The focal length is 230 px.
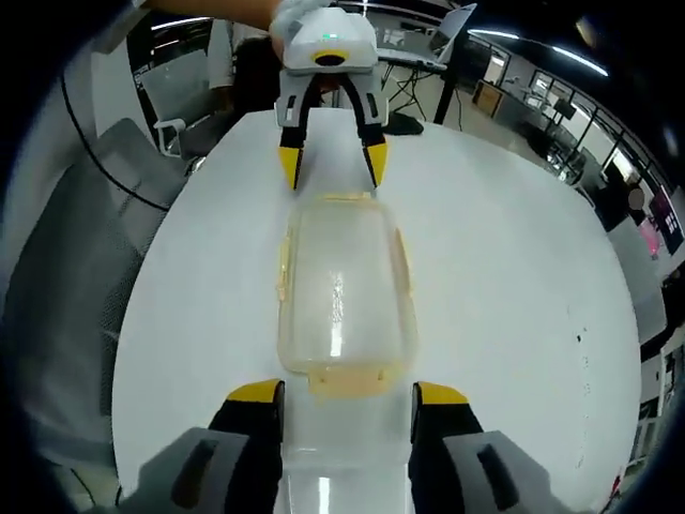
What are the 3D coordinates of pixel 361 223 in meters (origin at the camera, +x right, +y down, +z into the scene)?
(0.019, -0.053, 0.233)

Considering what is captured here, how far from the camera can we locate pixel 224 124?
31.89 inches

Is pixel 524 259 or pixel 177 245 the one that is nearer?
pixel 177 245

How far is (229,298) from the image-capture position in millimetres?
183

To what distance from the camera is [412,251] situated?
220 millimetres

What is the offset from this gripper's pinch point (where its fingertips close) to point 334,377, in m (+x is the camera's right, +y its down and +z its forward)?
(-0.018, 0.023, 0.029)

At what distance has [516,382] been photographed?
6.13 inches

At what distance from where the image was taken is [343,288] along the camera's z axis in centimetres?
19.5

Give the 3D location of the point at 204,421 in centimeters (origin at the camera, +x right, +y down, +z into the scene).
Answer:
(-11.2, 12.0, 12.8)

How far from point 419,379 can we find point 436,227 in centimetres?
16.6

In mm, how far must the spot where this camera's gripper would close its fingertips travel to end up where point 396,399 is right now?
57

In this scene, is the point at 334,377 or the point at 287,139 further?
the point at 287,139

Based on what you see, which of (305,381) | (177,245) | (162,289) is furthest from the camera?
(177,245)

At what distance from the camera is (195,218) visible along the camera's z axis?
0.23 meters

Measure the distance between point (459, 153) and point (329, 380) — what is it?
432 mm

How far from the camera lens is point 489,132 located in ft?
7.28

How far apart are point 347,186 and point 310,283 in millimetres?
136

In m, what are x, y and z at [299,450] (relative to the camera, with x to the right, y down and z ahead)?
(-0.033, 0.132, 0.128)

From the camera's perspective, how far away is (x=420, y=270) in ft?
0.69

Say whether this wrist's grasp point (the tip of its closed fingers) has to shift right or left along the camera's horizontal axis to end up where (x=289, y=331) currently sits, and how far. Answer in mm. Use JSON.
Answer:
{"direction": "left", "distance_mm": 54}

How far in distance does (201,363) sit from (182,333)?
0.04 metres

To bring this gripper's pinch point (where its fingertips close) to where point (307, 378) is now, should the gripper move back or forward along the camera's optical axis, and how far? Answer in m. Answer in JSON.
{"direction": "forward", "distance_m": 0.029}

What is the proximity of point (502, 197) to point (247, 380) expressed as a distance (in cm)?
42.4

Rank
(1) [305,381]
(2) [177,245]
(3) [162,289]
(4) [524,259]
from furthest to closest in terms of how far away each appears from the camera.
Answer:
(4) [524,259], (2) [177,245], (3) [162,289], (1) [305,381]

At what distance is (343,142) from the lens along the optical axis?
318 millimetres

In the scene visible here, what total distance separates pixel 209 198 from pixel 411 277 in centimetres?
26.0
